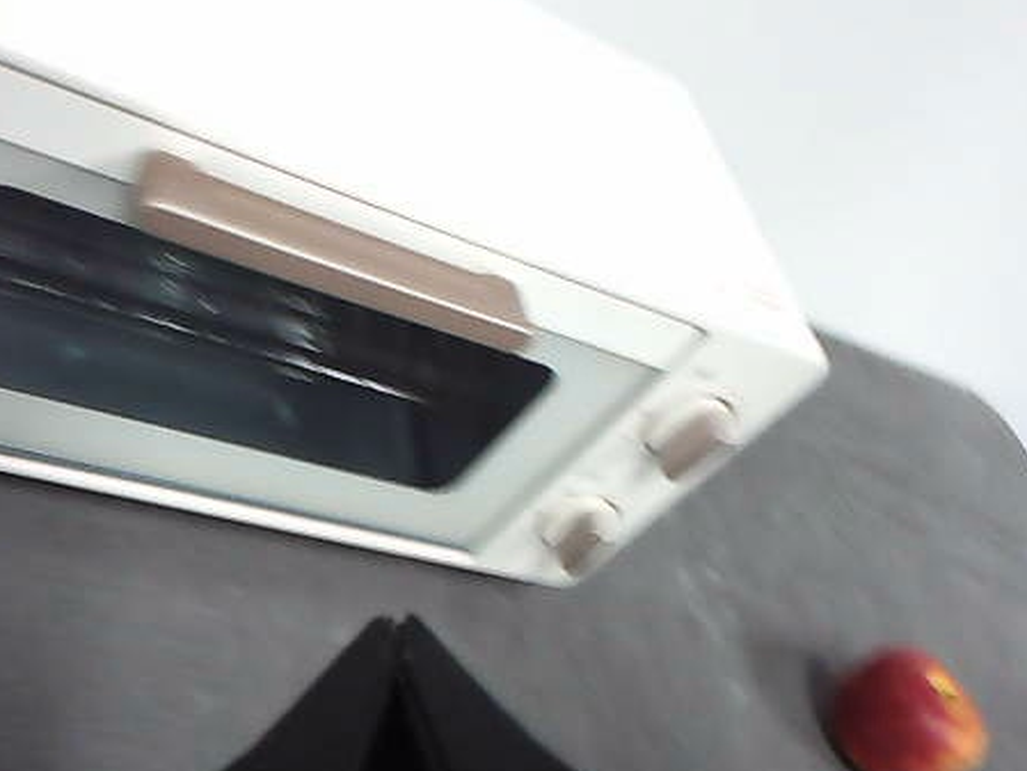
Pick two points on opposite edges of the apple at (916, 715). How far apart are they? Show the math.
Real size ≈ 7.4 cm
Edge pixels: (849, 761), (962, 686)
Size in the image = sqrt((962 - 849)^2 + (761 - 686)^2) = 136 px
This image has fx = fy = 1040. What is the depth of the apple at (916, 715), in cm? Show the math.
Distance from the camera = focal length * real size / size in the image = 1040 * 7.4 / 136 = 56.6 cm
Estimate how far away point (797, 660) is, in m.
0.64
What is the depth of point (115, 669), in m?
0.41
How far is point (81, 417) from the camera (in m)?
0.40
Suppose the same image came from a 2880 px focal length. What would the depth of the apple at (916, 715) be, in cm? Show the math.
Distance from the camera = focal length * real size / size in the image = 2880 * 7.4 / 136 = 156.7 cm
